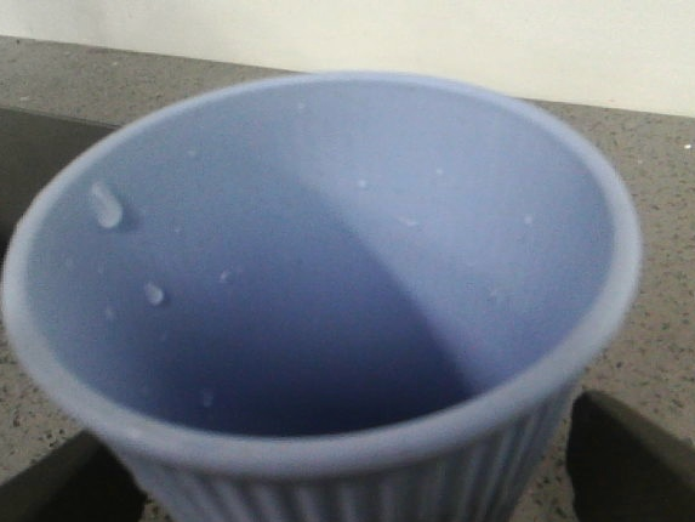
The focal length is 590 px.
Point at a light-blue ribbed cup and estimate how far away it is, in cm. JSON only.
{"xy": [323, 298], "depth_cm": 12.9}
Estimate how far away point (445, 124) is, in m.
0.104
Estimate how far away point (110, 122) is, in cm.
33.9
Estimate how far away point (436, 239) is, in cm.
11.6
